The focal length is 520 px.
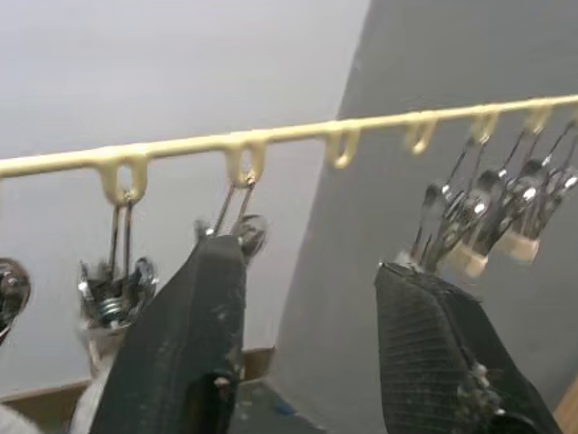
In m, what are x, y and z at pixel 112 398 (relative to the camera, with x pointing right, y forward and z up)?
(-0.022, 0.063, -0.023)

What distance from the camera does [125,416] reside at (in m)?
0.06

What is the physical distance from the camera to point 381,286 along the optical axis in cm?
10.7

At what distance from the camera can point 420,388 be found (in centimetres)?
7.8

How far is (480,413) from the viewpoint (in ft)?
0.21

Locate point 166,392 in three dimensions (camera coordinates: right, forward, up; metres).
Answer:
(-0.015, 0.062, -0.021)

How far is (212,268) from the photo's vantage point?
84 millimetres

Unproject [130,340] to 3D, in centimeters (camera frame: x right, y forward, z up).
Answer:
(-2.2, 7.2, -1.7)

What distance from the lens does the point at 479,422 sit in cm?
6.4

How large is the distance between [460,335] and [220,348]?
3.4cm

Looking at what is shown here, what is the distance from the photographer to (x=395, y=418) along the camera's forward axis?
3.29 inches

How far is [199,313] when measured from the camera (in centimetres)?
7.3

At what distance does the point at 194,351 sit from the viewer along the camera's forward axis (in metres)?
0.07
